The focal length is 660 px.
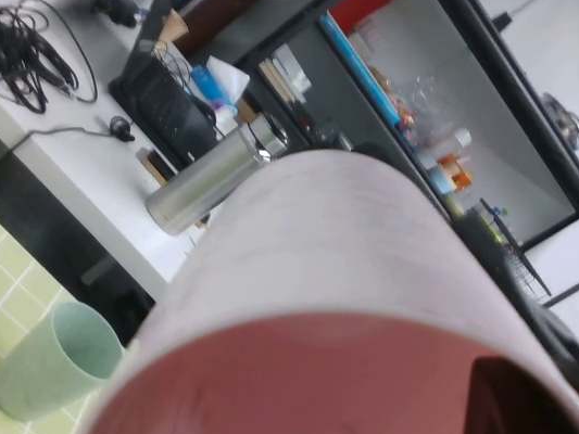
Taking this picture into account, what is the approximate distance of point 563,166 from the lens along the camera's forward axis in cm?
258.5

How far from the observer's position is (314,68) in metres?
2.453

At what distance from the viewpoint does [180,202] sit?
91.2 centimetres

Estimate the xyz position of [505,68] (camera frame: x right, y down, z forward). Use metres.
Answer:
(0.797, -0.547, 2.500)

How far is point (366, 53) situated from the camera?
257.0cm

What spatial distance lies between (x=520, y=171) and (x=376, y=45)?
75.4 centimetres

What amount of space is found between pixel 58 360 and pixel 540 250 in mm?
2523

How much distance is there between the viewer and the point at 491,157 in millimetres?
2634

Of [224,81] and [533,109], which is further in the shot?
[533,109]

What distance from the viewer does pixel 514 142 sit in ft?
8.583

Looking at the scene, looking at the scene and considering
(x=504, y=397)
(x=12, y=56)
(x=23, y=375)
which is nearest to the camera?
(x=504, y=397)

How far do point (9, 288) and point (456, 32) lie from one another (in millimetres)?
2228

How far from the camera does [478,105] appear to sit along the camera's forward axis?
2.592 m

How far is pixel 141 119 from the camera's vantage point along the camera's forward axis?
3.630 feet

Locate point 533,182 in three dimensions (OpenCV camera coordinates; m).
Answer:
(0.959, -0.133, 2.644)

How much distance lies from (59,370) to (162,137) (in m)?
0.657

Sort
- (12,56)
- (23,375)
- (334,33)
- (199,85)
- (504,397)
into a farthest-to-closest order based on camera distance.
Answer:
(334,33)
(199,85)
(12,56)
(23,375)
(504,397)

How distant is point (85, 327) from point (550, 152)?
2352 mm

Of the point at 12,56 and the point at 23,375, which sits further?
the point at 12,56

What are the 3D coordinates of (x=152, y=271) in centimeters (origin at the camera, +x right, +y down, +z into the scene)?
(-17.3, 6.9, 82.4)

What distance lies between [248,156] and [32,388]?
1.485 ft

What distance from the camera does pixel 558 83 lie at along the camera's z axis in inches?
106.38
